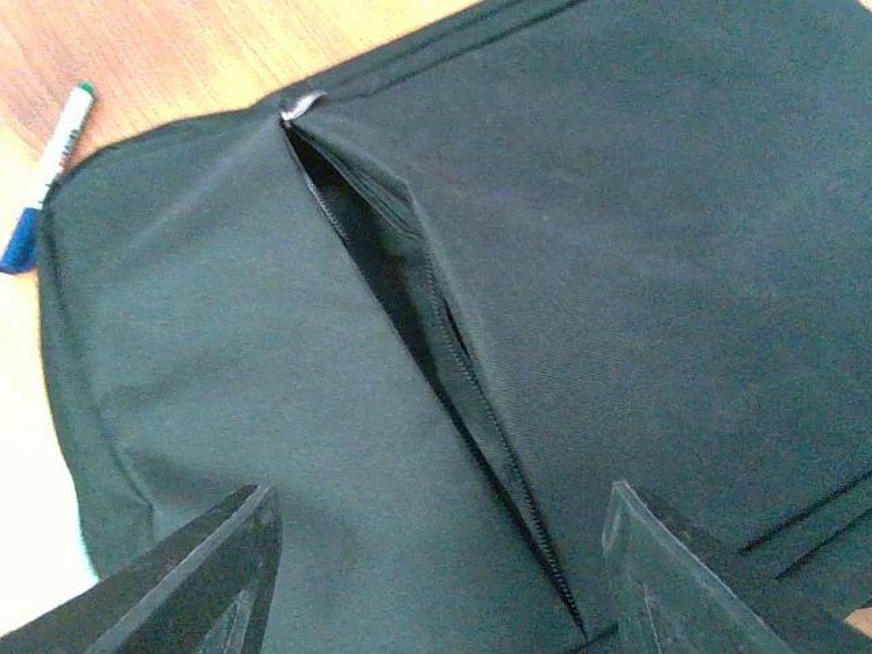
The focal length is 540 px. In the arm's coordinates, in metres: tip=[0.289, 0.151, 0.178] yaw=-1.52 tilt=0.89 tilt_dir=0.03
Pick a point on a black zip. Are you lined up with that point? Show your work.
Black zip: at (540, 534)
Going straight down, the gripper lands at: (437, 537)
Gap right in the picture ≈ 0.029 m
Gap up in the picture ≈ 0.002 m
Picture right, in the arm's axes = (cos(yaw), sin(yaw)) = (cos(-1.52), sin(-1.52)) = (0.051, -0.999)
Picture up, in the arm's axes = (-sin(yaw), cos(yaw)) = (0.999, 0.051)
Move = gap right × picture right + gap up × picture up = 0.029 × (0.051, -0.999) + 0.002 × (0.999, 0.051) = (0.003, -0.029) m
Goal = tip + move = (0.289, 0.151) + (0.003, -0.029) = (0.292, 0.122) m
Distance to move = √(0.003² + (-0.029)²) = 0.029 m
Lined up (within 0.02 m)? 0.029 ≥ 0.02, so no
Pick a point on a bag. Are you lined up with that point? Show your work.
Bag: at (477, 303)
Going straight down, the gripper lands at: (437, 537)
Gap right in the picture ≈ 0.011 m
Gap up in the picture ≈ 0.066 m
Picture right, in the arm's axes = (cos(yaw), sin(yaw)) = (cos(-1.52), sin(-1.52)) = (0.051, -0.999)
Picture up, in the arm's axes = (-sin(yaw), cos(yaw)) = (0.999, 0.051)
Move = gap right × picture right + gap up × picture up = 0.011 × (0.051, -0.999) + 0.066 × (0.999, 0.051) = (0.066, -0.008) m
Goal = tip + move = (0.289, 0.151) + (0.066, -0.008) = (0.355, 0.143) m
Distance to move = √(0.066² + (-0.008)²) = 0.066 m
Lined up (within 0.02 m)? 0.066 ≥ 0.02, so no
